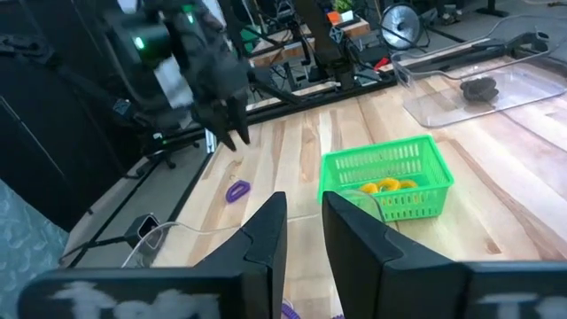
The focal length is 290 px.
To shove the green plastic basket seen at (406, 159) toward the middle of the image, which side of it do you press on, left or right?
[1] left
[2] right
2

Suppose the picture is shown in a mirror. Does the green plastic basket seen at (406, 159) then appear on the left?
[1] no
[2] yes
2

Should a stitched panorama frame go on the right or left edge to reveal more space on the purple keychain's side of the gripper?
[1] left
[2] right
1

